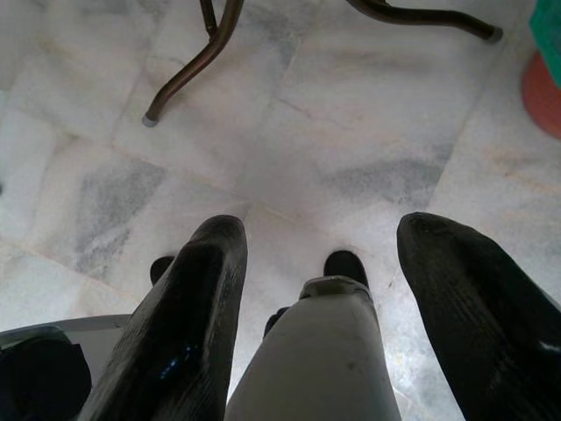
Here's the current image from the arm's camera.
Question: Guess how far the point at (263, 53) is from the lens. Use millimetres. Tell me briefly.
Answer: The estimated depth of the point at (263, 53) from the camera is 672 millimetres.

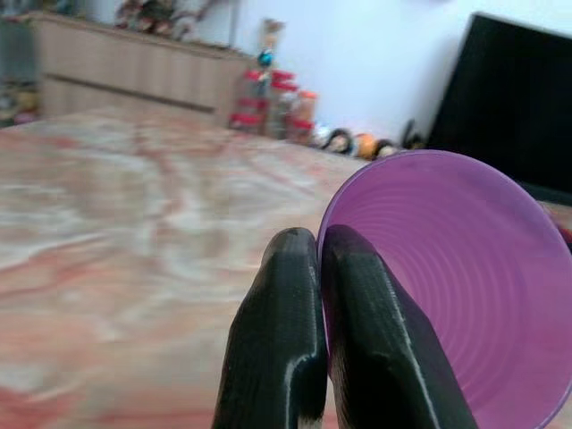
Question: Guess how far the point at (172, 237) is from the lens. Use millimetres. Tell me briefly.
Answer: The estimated depth of the point at (172, 237) from the camera is 364 millimetres.

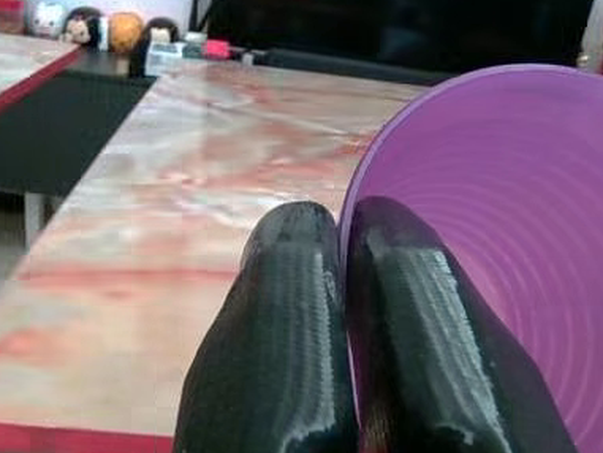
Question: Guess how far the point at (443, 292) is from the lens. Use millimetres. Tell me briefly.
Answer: The estimated depth of the point at (443, 292) from the camera is 69 millimetres.

